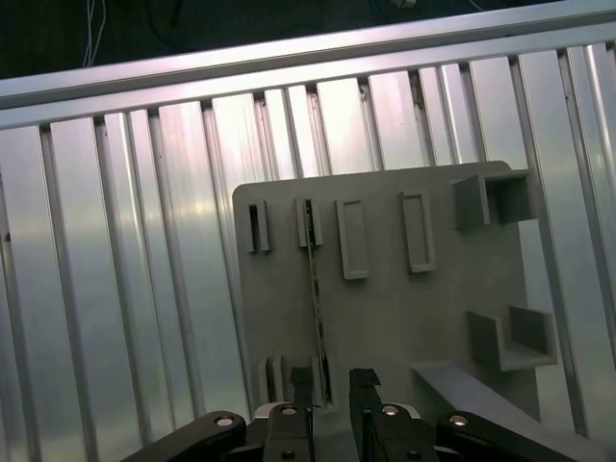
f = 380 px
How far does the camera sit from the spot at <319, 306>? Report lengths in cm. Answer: 27.2
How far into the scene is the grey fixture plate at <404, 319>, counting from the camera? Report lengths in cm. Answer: 27.4
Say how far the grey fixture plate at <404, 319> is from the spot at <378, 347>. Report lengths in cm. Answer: 2.8
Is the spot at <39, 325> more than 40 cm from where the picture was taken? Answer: No.
